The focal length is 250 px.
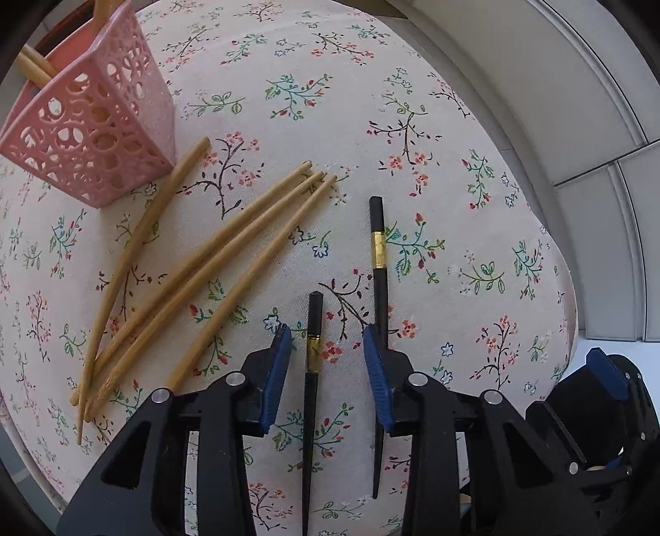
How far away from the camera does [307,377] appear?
0.123m

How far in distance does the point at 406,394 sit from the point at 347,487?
112 millimetres

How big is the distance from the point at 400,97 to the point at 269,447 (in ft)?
0.822

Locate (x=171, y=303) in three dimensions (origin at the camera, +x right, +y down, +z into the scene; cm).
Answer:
(-8.2, 1.8, 11.2)

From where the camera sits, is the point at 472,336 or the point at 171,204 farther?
the point at 472,336

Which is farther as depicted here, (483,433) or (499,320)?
(499,320)

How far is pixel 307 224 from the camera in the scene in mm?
133

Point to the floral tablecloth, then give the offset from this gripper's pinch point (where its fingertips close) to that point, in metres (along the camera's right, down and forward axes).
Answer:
(432, 123), offset (0.077, -0.144, 0.025)

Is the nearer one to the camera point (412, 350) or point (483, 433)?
point (483, 433)

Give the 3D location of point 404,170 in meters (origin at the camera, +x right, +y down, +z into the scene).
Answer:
(0.046, -0.062, 0.147)

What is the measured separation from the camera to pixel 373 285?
0.136 meters

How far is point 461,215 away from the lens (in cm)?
15.1

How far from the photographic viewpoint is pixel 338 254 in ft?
0.440

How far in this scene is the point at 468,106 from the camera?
50.0 cm

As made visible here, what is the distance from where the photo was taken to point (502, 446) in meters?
0.044

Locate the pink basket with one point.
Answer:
(94, 123)

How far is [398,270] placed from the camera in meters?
0.139

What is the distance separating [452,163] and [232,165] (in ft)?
0.478
